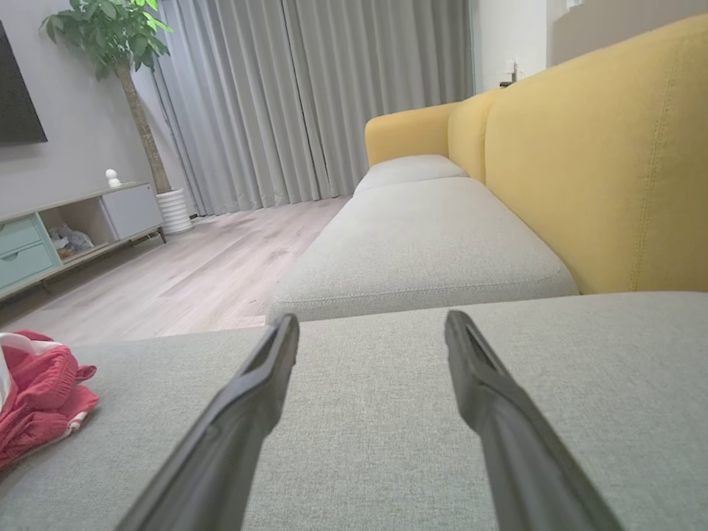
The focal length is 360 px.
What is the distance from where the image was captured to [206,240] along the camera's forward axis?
9.410 ft

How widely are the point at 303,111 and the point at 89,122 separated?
68.15 inches

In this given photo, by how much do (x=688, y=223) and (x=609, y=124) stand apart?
7.41 inches

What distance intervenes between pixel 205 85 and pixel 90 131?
117.3cm

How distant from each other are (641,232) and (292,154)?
352.0 cm

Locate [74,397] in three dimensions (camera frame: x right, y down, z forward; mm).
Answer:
(-272, 128, 345)

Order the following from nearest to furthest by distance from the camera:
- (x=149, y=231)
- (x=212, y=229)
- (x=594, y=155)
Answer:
(x=594, y=155), (x=149, y=231), (x=212, y=229)

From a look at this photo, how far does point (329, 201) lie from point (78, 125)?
2.017 meters

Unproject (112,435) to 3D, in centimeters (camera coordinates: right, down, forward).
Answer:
(-21.4, 15.0, 31.2)

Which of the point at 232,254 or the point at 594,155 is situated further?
the point at 232,254

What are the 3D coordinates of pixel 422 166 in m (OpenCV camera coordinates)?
(0.383, -0.548, 2.051)

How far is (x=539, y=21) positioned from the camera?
1584 millimetres

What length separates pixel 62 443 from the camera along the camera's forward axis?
31.3 centimetres

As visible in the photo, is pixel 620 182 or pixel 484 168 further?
pixel 484 168

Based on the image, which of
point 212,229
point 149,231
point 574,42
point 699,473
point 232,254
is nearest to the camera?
point 699,473

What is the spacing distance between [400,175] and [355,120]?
6.293 feet

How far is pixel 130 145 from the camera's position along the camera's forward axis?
10.729 ft

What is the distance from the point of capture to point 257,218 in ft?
11.082

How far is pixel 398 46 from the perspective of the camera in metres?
3.290

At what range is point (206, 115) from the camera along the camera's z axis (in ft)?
12.151

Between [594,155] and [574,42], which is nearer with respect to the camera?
[594,155]

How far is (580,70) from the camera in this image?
701mm

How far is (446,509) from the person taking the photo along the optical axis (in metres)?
0.199
